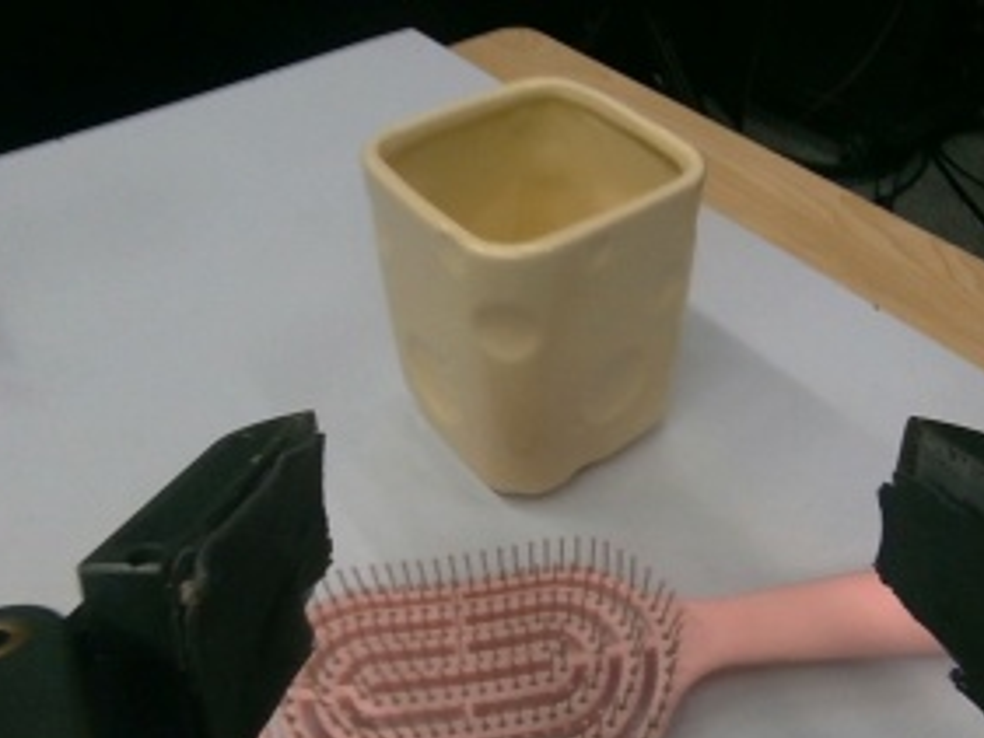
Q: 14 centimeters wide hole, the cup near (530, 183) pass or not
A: yep
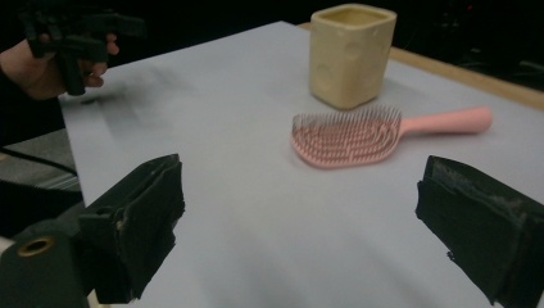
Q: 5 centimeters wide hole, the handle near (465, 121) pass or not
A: yep
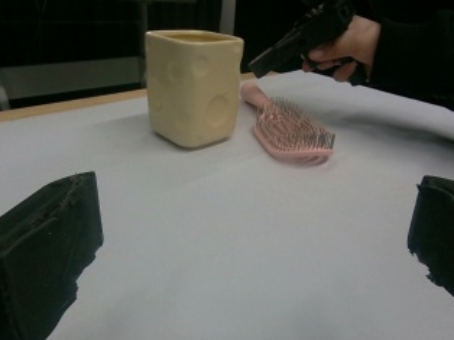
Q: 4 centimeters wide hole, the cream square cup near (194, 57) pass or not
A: nope
